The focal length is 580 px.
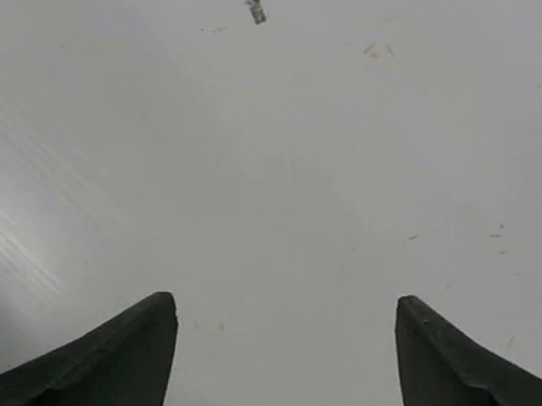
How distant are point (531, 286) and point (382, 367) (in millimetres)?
159

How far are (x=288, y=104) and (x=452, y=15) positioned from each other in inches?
7.53

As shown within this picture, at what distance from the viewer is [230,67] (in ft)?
1.310

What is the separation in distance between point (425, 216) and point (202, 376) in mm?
205

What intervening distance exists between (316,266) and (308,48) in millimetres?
162

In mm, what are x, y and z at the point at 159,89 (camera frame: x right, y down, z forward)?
(-71, -72, 377)

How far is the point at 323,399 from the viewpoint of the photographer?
0.363 m

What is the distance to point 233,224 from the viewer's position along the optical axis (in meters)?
0.371

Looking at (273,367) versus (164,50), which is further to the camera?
(164,50)

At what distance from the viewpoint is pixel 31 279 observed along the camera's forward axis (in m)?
0.320

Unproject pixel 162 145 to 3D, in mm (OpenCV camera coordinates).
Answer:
(-67, -36, 367)

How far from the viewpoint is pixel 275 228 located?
38.1 cm

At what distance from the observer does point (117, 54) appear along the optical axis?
1.220 ft

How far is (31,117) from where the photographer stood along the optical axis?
0.343 meters

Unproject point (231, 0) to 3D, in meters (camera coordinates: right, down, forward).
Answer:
(-0.027, -0.142, 0.414)

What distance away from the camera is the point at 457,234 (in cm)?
43.8

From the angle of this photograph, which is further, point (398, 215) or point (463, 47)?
point (463, 47)

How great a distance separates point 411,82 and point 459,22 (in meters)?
0.088

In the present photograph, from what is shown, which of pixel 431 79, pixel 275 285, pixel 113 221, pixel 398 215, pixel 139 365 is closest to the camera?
pixel 139 365

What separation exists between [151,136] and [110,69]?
0.049 meters

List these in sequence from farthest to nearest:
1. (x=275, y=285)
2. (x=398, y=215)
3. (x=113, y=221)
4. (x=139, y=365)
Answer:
1. (x=398, y=215)
2. (x=275, y=285)
3. (x=113, y=221)
4. (x=139, y=365)

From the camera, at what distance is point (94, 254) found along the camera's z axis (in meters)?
0.335

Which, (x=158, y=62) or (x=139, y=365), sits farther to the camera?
(x=158, y=62)
